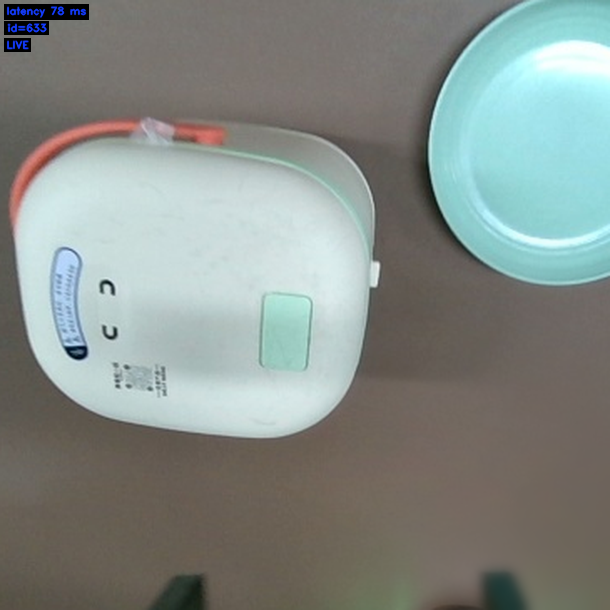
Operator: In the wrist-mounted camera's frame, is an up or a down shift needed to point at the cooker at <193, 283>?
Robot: up
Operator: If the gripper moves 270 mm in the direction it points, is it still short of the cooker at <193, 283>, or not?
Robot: no
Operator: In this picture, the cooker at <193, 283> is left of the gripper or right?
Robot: left
